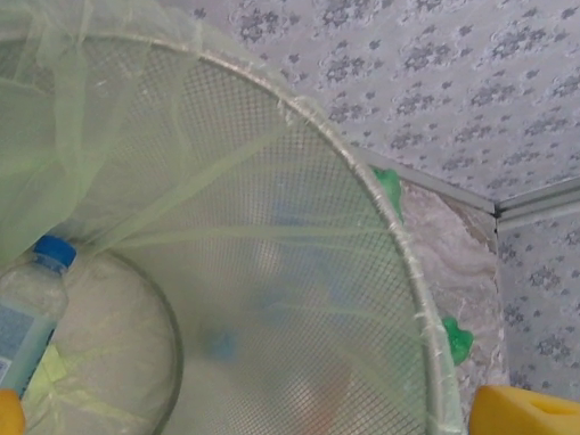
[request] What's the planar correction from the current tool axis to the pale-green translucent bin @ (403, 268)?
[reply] Right: 0.078 metres, down: 0.032 metres
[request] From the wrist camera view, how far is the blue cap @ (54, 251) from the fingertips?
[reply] 0.316 metres
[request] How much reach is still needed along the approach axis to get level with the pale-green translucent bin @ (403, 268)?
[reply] 0.124 metres
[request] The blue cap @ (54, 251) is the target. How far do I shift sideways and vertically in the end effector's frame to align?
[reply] Left: 0.156 metres, down: 0.091 metres
